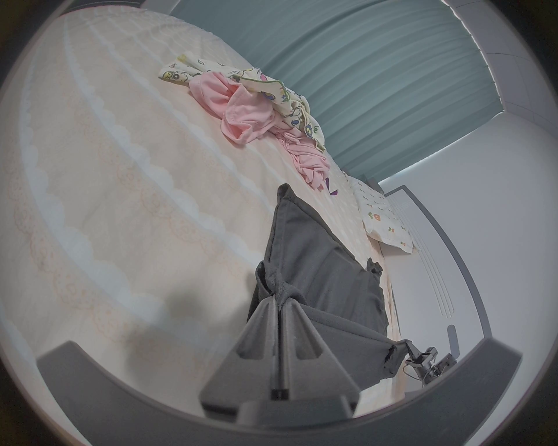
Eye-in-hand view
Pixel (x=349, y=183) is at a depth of 1.056 m.
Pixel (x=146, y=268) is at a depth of 0.071 m.
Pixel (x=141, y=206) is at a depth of 0.081 m.
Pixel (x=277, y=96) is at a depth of 0.198 m.
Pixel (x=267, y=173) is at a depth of 0.223 m.
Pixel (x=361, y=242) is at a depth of 0.538 m.
